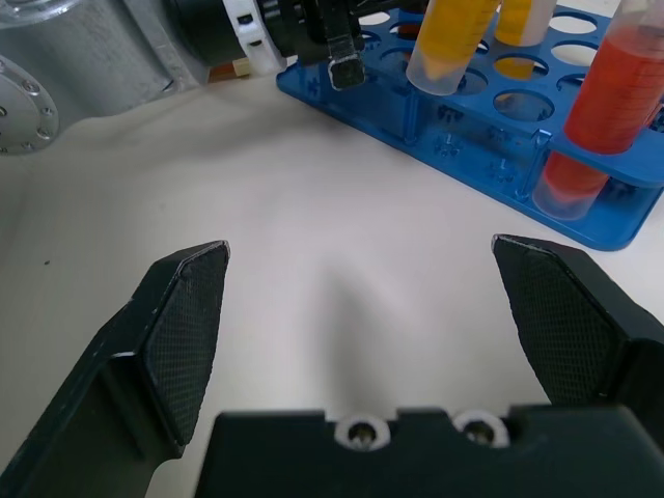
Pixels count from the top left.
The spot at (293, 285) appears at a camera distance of 18.2 centimetres.
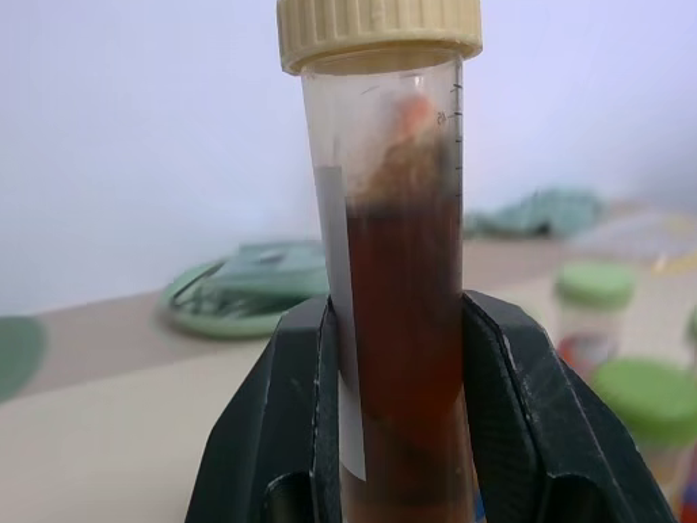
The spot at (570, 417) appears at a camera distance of 6.2 centimetres.
